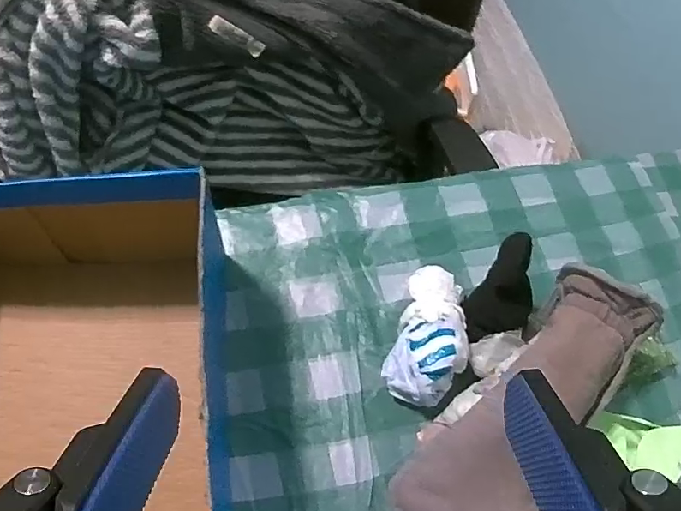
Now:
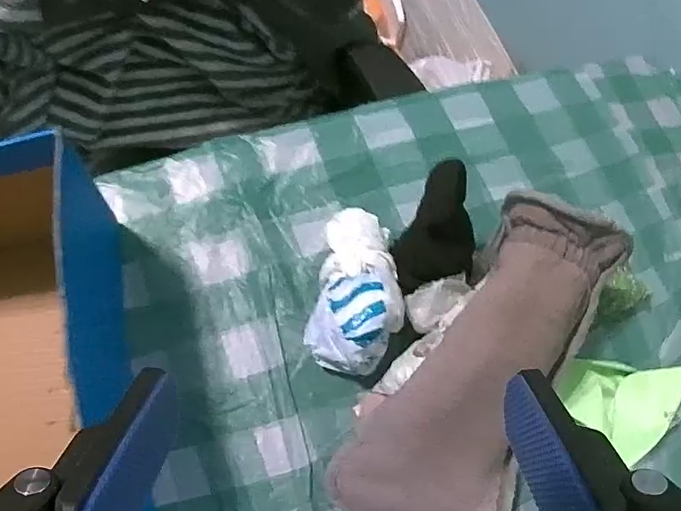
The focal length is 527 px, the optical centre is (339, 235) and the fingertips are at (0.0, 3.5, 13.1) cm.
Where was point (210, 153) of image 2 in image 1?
[311, 204]
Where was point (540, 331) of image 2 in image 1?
[579, 382]
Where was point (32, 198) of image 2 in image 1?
[169, 225]
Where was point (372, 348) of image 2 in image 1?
[440, 383]
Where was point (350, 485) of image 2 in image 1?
[408, 496]
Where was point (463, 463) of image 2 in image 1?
[506, 487]
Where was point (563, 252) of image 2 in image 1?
[604, 317]
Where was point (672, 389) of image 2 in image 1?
out of view
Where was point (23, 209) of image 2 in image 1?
[156, 233]
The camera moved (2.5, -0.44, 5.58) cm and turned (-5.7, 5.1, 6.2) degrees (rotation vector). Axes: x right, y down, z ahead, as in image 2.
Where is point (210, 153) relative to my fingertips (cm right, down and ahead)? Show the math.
Same point in image 1: (311, 204)
Lens distortion: too large to triangulate
Depth ≈ 34.9 cm
Right of the camera ≈ -8.8 cm
Down from the camera ≈ -5.6 cm
From the fingertips = (right, down, depth) - fingertips = (-8.8, -5.6, 34.9) - (0.0, 3.5, 13.1) = (-8.8, -9.1, 21.8) cm
Between the fingers? no
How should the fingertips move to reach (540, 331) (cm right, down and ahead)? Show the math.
Same point in image 1: (579, 382)
Lens distortion: too large to triangulate
Depth ≈ 24.0 cm
Right of the camera ≈ 9.8 cm
Down from the camera ≈ 4.7 cm
From the fingertips = (right, down, depth) - fingertips = (9.8, 4.7, 24.0) - (0.0, 3.5, 13.1) = (9.8, 1.2, 10.9) cm
Between the fingers? no
